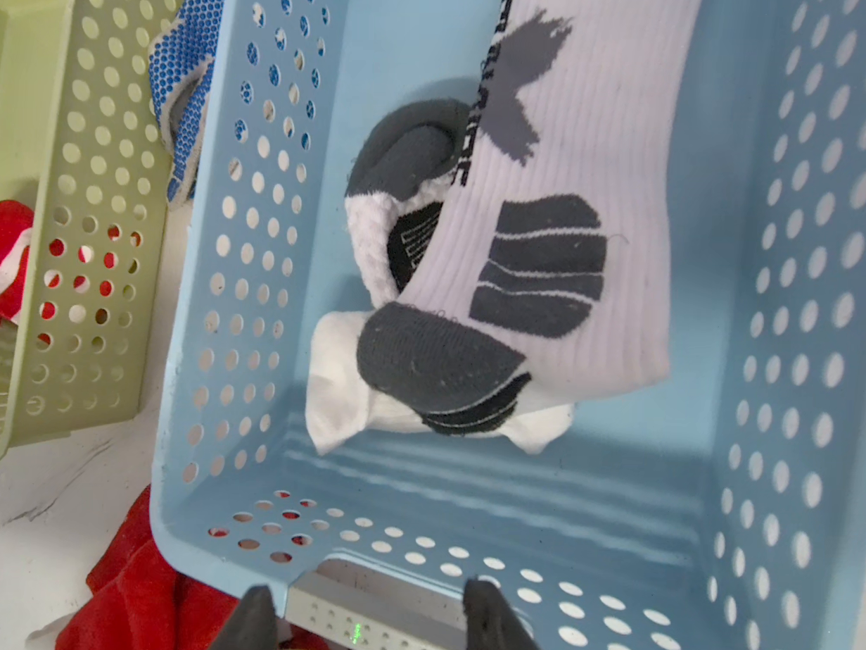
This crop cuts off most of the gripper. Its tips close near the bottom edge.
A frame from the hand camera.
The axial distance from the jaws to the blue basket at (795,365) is 62 millimetres.
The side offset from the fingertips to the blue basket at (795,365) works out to 127 millimetres right.
